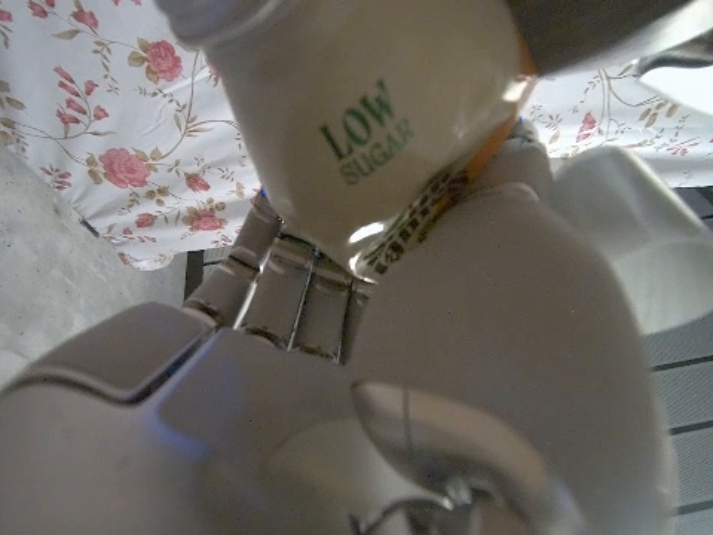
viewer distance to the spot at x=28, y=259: 657 mm
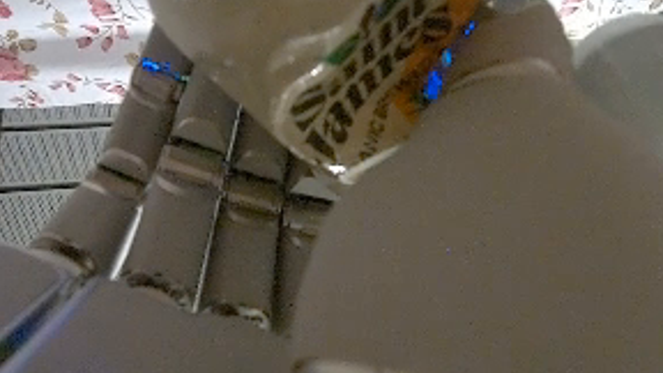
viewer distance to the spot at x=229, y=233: 112 mm
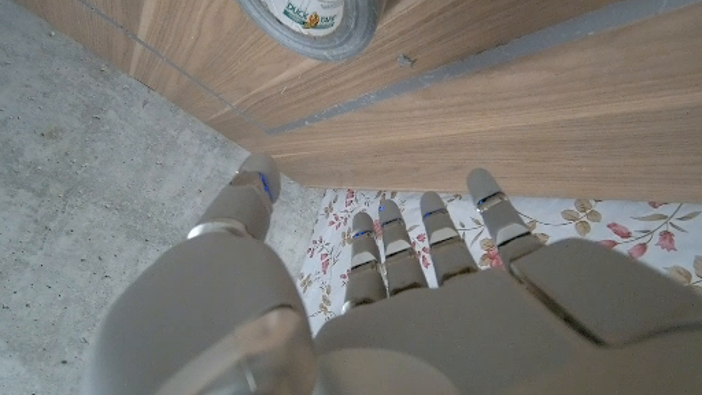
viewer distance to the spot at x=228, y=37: 404 mm
